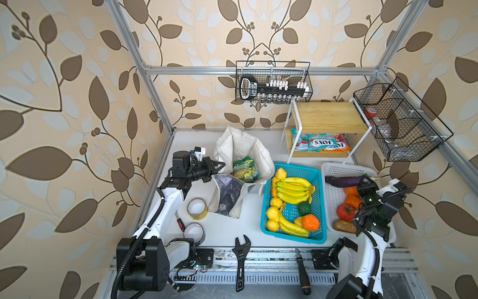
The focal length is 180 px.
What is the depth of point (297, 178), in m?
0.935
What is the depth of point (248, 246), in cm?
78.1
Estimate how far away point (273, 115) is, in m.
1.183
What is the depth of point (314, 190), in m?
0.849
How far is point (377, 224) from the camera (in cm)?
58.1
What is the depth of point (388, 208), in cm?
56.0
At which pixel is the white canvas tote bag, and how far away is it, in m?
(249, 165), 0.916 m
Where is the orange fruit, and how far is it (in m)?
(310, 222), 0.757 m
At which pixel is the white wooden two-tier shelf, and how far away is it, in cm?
(312, 129), 77.5 cm
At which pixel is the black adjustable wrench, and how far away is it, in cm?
(240, 251), 76.3 cm
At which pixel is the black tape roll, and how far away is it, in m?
(198, 244), 0.796 m
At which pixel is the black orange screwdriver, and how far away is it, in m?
(305, 279), 0.693 m
